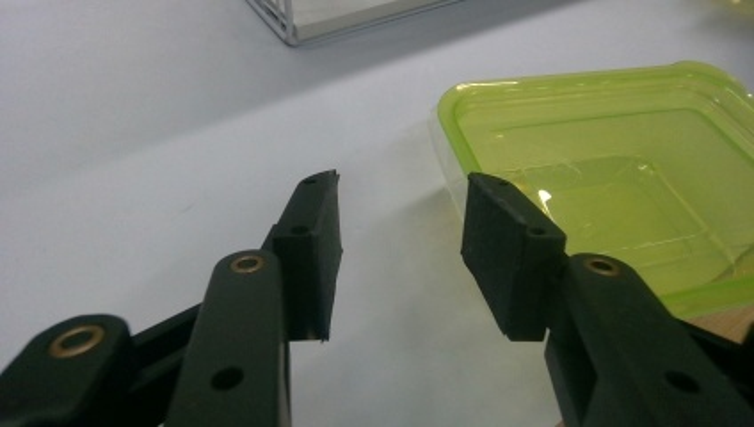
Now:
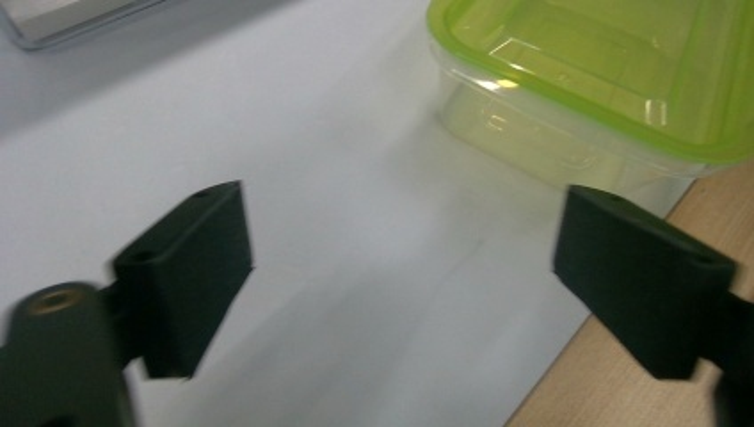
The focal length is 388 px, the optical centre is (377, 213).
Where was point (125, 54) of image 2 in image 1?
[353, 56]
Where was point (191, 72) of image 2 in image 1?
[401, 74]
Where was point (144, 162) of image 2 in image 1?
[377, 127]
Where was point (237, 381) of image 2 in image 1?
[458, 272]
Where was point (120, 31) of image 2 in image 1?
[348, 40]
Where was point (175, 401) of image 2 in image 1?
[417, 276]
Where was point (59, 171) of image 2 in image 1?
[320, 123]
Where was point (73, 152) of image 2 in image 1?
[328, 113]
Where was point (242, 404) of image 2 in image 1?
[463, 287]
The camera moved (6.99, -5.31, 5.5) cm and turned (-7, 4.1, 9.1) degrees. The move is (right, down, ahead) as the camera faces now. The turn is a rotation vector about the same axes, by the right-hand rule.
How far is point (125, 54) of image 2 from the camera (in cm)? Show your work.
Same point in image 1: (353, 56)
Lens distortion: small
With the camera's turn undone = (353, 56) rotated by (7, -4.1, -9.1) degrees = (292, 5)
Shift in x = 292 - 125 = 167 px
Pixels from centre = 292 - 377 = -85 px
Depth = (focal length * move right - pixels from centre * move ahead) / shift = (388 * 6.99 - (-85) * 5.5) / 167 = (2712.12 - (-467.5)) / 167 = 3179.62 / 167 = 19.0 cm
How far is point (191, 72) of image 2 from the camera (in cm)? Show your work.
Same point in image 1: (401, 74)
Lens distortion: small
With the camera's turn undone = (401, 74) rotated by (7, -4.1, -9.1) degrees = (346, 18)
Shift in x = 346 - 191 = 155 px
Pixels from centre = 346 - 377 = -31 px
Depth = (focal length * move right - pixels from centre * move ahead) / shift = (388 * 6.99 - (-31) * 5.5) / 155 = (2712.12 - (-170.5)) / 155 = 2882.62 / 155 = 18.6 cm
